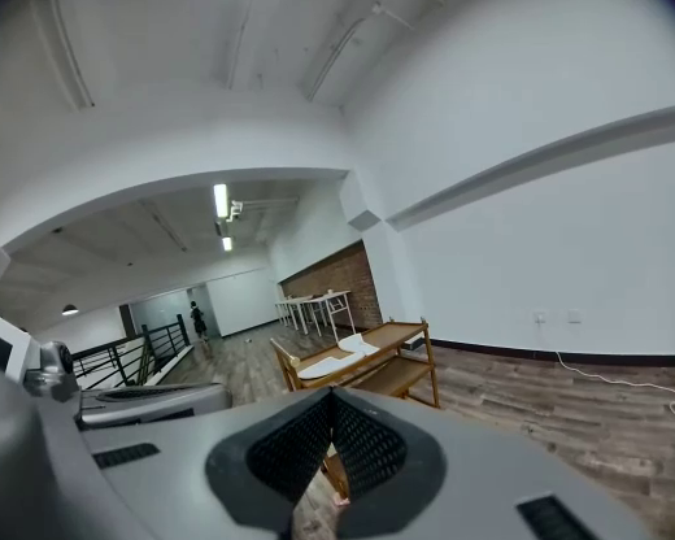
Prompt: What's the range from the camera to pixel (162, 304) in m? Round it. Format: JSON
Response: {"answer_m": 4.3}

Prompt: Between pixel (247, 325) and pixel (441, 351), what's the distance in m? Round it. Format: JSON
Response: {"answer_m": 5.4}

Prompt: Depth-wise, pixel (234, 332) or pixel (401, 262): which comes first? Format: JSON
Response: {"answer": "pixel (401, 262)"}

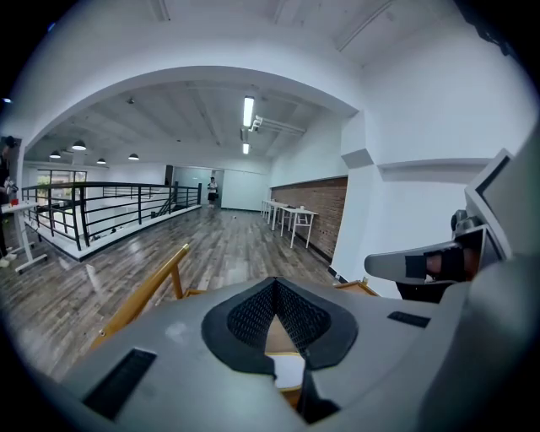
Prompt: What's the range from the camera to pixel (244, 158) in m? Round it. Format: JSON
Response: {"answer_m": 5.3}

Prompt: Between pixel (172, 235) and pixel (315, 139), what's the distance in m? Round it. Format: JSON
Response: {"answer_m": 3.6}

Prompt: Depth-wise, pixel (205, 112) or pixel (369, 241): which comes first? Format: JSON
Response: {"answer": "pixel (369, 241)"}

